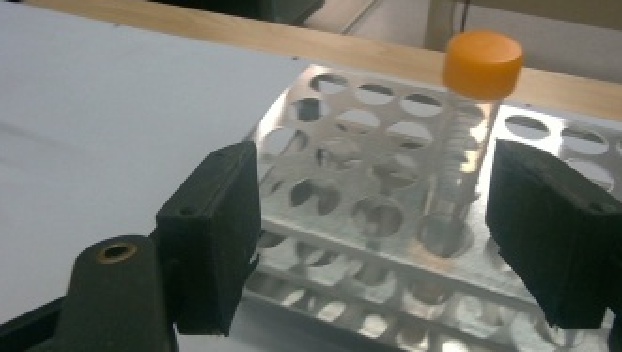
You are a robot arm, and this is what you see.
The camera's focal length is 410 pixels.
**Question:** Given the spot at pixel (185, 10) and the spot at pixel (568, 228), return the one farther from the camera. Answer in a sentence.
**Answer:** For the spot at pixel (185, 10) versus the spot at pixel (568, 228), the deeper object is the spot at pixel (185, 10).

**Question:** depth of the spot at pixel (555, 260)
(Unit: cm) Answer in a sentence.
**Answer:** Seen from the camera, the spot at pixel (555, 260) lies at a depth of 7.4cm.

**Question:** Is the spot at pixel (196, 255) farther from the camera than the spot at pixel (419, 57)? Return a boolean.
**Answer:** False

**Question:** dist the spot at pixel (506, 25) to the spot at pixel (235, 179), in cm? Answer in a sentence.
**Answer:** distance from the spot at pixel (506, 25) to the spot at pixel (235, 179) is roughly 226.6cm

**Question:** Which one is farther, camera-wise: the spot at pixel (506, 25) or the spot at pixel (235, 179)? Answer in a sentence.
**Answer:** Checking the spot at pixel (506, 25) against the spot at pixel (235, 179), the farther from the camera turns out to be the spot at pixel (506, 25).

